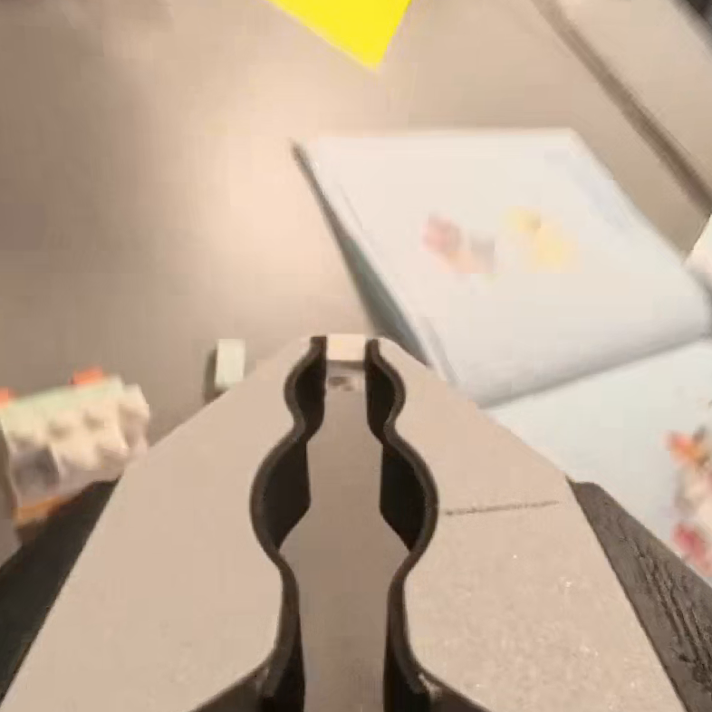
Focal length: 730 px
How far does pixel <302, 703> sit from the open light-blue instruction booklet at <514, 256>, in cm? 19.5 centimeters.
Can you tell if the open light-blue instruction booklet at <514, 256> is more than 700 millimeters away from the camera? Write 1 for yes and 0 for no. 0
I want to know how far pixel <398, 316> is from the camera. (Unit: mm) 254 millimeters.
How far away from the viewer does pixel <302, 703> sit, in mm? 175 millimeters.
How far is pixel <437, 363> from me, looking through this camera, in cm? 24.7 centimeters.
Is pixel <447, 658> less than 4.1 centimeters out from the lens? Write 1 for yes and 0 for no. 0
